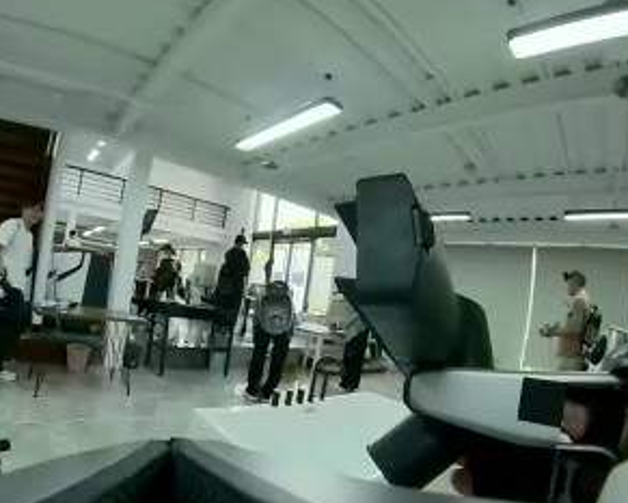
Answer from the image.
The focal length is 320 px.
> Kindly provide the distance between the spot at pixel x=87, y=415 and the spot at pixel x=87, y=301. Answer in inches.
66.9 in
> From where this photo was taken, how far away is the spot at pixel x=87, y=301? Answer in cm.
302.7 cm
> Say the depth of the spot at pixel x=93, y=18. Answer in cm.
162.8 cm
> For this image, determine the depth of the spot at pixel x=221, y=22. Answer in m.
1.765 m
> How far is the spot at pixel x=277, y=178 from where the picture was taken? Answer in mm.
4684 mm
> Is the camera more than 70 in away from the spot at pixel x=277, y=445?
No
